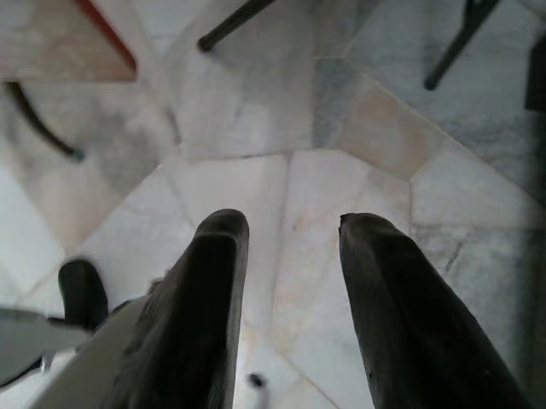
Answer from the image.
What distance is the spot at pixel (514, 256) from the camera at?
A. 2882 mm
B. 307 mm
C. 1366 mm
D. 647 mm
D
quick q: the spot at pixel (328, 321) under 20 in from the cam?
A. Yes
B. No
B
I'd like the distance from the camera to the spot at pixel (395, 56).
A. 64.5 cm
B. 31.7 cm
A
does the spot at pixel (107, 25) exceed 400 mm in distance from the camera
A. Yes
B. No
B
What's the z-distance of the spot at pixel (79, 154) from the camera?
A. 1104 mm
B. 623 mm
B
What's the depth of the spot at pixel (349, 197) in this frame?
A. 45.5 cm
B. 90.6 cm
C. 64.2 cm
C
